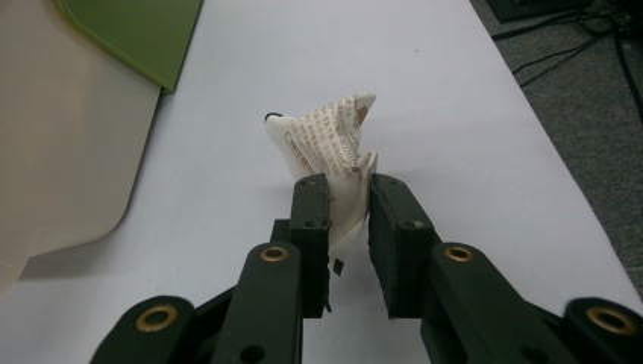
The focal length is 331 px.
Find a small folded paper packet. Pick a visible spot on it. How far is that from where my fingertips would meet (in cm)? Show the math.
Where the fingertips would meet: at (346, 201), depth ~ 11.2 cm
Small folded paper packet: at (328, 143), depth ~ 9.2 cm
Forward = object depth - fingertip depth = 9.2 - 11.2 = -2.0 cm
Right of the fingertips ~ -0.7 cm
Down from the fingertips ~ -1.7 cm
Total distance = sqrt(forward**2 + right**2 + down**2) = sqrt((-2.0)**2 + (-0.7)**2 + (-1.7)**2) = 2.7 cm
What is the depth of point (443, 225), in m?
0.128
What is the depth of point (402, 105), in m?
0.163
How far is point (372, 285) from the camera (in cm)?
12.0
